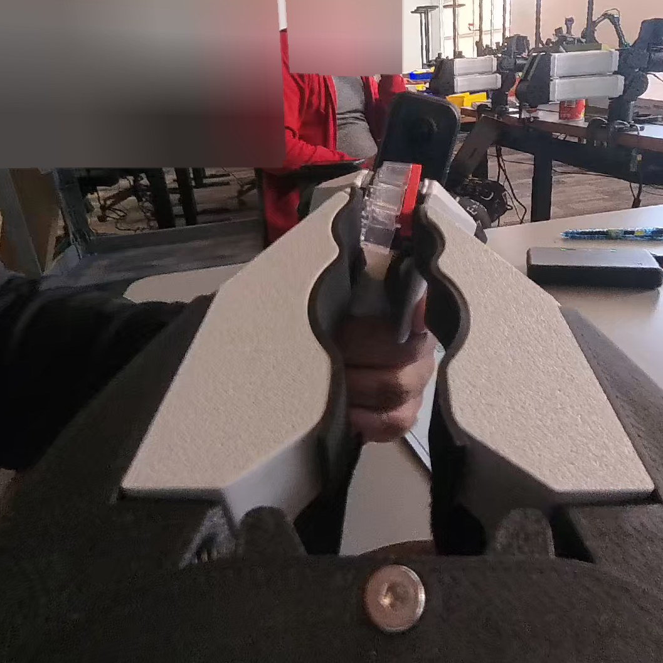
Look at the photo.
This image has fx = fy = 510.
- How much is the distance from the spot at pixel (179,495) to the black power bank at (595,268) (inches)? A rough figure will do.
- About 20 inches
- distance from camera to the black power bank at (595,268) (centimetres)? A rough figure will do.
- About 47 centimetres
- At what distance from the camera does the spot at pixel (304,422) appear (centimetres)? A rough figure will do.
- About 8 centimetres
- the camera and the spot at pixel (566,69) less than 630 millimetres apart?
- No
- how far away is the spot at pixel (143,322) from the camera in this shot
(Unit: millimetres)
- About 364 millimetres
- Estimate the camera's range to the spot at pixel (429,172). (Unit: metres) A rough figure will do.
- About 0.29 metres
